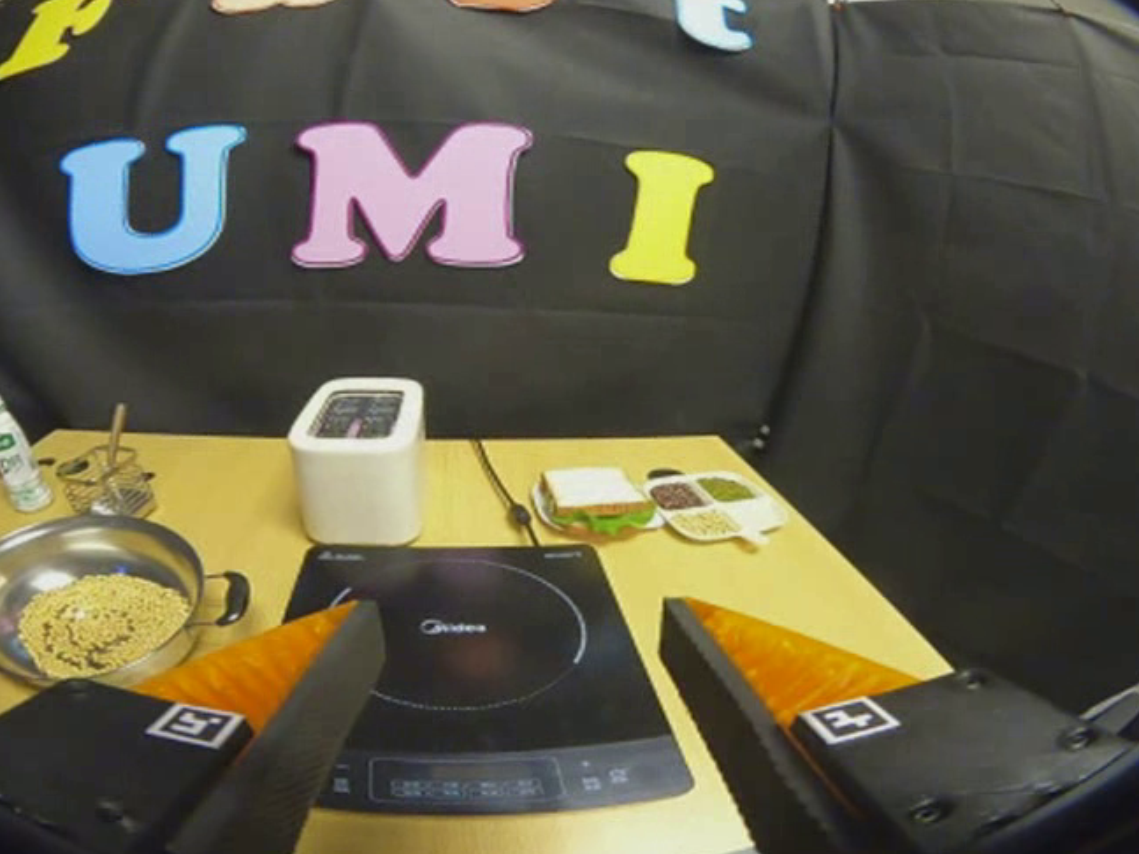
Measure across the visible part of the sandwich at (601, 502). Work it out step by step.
Real size ≈ 12.1 cm
Endpoints: (542, 502), (651, 502)
Size in the image = 651 − 542 = 109 px
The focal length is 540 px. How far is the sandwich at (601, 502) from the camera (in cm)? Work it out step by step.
Depth = focal length × real size ÷ size in the image = 540 × 12.1 ÷ 109 = 59.9 cm
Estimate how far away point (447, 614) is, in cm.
41.7
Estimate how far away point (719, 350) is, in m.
1.029
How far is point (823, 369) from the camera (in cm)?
98.3
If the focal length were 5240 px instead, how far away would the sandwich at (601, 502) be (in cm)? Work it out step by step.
Depth = focal length × real size ÷ size in the image = 5240 × 12.1 ÷ 109 = 581.7 cm
